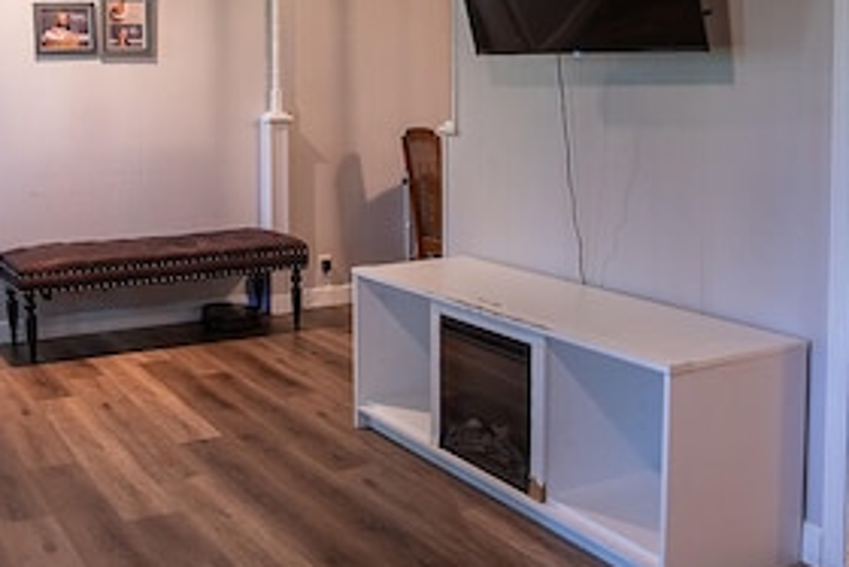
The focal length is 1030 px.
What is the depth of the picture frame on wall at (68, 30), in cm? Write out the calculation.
Endpoints: (33, 29), (97, 29)
True size: about 33.0 cm
Apparent size = 97 - 33 = 64 px
Distance from the camera = focal length * true size / apparent size = 1030 * 33.0 / 64 = 531.1 cm
